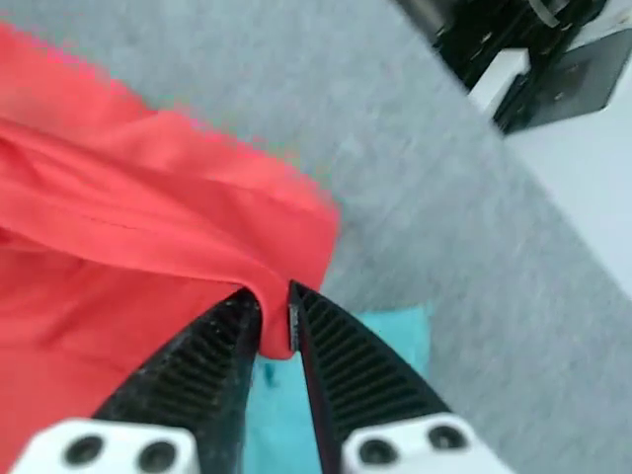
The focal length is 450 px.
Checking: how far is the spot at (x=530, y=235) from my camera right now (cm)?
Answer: ~38.1 cm
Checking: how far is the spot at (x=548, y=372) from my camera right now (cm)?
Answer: ~38.6 cm
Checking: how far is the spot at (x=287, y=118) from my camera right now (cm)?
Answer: ~30.2 cm
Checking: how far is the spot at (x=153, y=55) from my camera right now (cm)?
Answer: ~27.0 cm
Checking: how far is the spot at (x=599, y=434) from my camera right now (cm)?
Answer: ~41.0 cm
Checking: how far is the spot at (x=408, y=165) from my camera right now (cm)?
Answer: ~33.7 cm
